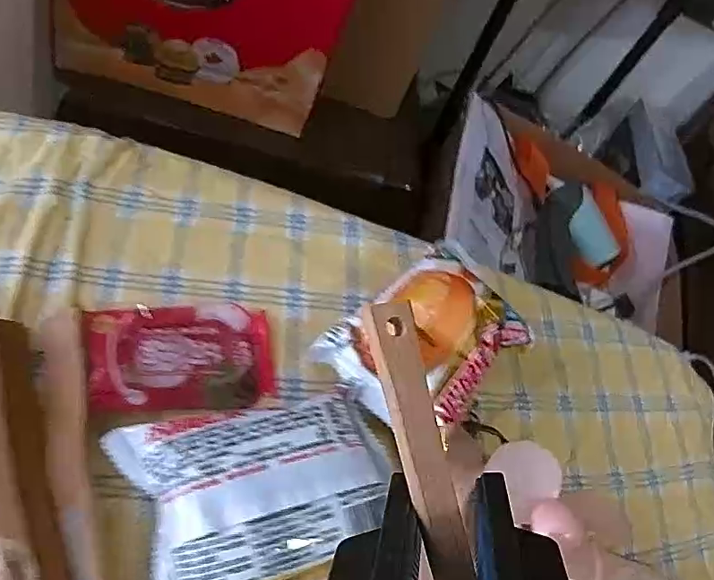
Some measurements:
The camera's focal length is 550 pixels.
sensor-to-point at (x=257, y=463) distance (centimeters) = 18
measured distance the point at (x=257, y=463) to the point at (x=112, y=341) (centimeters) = 8
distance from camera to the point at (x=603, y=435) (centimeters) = 27
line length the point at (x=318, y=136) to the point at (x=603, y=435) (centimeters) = 45
